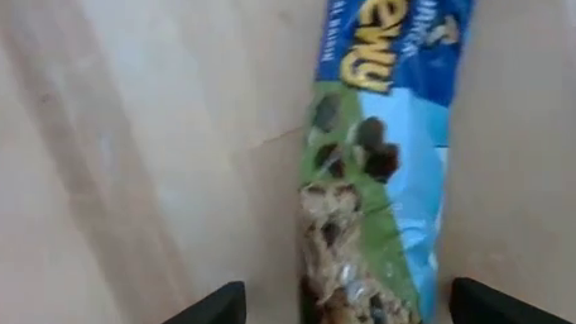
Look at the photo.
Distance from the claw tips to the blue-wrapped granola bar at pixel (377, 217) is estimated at 1.3 inches.
